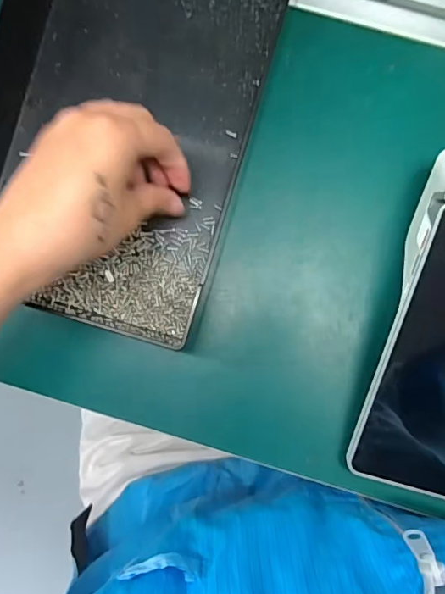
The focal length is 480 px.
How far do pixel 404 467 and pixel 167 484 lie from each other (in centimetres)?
20.7

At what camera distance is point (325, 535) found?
245 millimetres

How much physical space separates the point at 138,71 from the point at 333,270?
7.21 inches

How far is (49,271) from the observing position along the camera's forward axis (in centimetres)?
23.1

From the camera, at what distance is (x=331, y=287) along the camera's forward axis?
0.318 m

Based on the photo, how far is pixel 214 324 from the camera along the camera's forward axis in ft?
1.047

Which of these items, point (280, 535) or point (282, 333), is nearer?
point (280, 535)

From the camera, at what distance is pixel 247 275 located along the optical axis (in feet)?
1.052

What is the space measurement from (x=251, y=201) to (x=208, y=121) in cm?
5.9

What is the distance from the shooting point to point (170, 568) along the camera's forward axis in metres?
0.219

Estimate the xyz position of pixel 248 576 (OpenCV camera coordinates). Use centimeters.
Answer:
(1.3, 13.2, 21.9)

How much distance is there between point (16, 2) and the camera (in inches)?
11.78

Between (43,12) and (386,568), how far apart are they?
38.6 centimetres

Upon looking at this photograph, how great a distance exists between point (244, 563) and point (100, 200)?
188 mm

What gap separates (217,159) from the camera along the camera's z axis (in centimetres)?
32.0

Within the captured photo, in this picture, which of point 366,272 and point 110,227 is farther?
point 366,272

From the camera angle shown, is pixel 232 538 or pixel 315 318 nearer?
pixel 232 538

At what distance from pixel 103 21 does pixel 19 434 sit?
959 mm

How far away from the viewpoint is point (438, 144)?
1.039ft

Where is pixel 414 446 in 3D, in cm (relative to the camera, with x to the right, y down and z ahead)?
(14.1, 11.0, 34.6)

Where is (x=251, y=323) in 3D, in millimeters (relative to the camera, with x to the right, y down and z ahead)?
(20, 18, 319)
